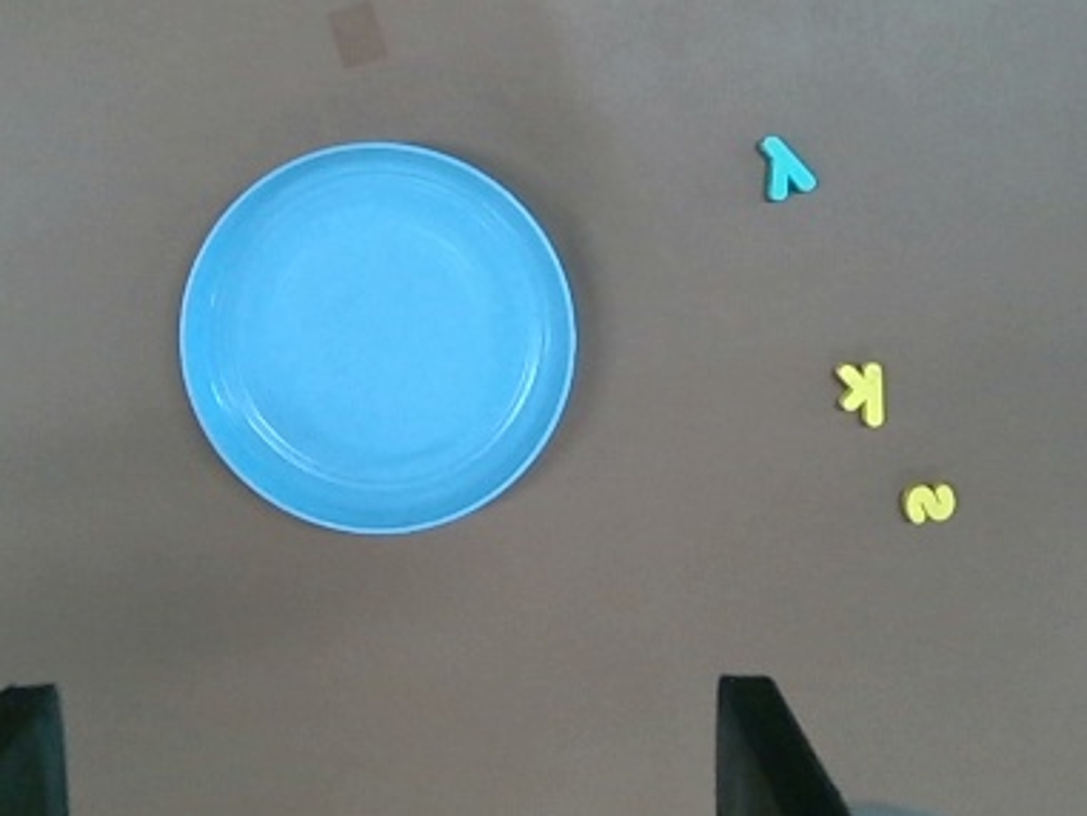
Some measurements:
Please tell me the depth of the blue plate at 378,335 as seen from the camera. Give it in centimeters.
=> Around 57.2 cm
To pick up the blue plate at 378,335, how wide is it across (centimeters)?
=> Around 20.0 cm
